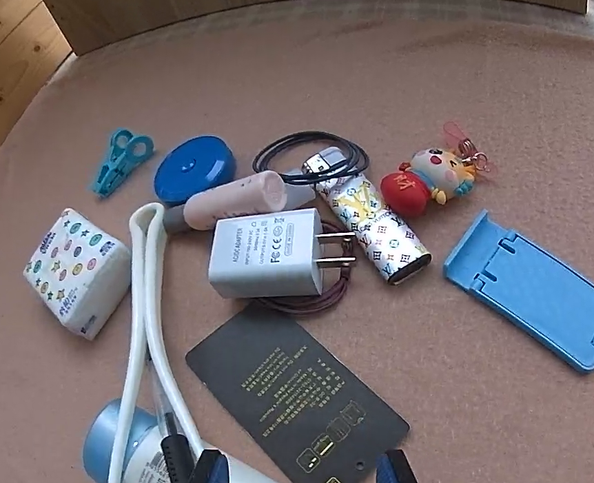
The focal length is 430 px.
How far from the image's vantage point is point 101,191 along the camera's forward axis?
27.5 centimetres

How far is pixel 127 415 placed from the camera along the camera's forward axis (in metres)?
0.157

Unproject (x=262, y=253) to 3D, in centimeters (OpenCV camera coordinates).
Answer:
(-1.5, 0.5, 18.1)

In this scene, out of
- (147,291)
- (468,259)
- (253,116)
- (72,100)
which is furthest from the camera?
(72,100)

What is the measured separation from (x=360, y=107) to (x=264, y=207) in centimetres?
9.8

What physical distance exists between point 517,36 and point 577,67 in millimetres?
47

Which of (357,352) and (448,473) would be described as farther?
(357,352)

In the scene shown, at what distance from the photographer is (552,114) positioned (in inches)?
8.09

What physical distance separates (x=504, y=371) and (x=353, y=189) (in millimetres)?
107

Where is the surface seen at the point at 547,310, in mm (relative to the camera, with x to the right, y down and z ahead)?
(102, 23, 151)

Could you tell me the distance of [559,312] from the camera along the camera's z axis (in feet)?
0.490

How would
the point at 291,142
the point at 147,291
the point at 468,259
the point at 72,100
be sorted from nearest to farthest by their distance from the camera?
1. the point at 468,259
2. the point at 147,291
3. the point at 291,142
4. the point at 72,100

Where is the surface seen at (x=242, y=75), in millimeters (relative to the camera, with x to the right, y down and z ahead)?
(-40, -127, 301)

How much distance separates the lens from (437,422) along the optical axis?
5.79 inches

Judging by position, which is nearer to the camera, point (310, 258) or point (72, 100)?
point (310, 258)

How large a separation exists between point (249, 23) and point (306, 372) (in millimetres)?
314

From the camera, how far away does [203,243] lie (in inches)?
8.95

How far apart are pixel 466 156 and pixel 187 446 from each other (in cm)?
18.2

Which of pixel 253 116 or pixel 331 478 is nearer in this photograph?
pixel 331 478

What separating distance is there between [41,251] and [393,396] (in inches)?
8.73

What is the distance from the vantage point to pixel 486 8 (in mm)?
279

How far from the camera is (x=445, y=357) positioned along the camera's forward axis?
159mm

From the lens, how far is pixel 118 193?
0.277 m
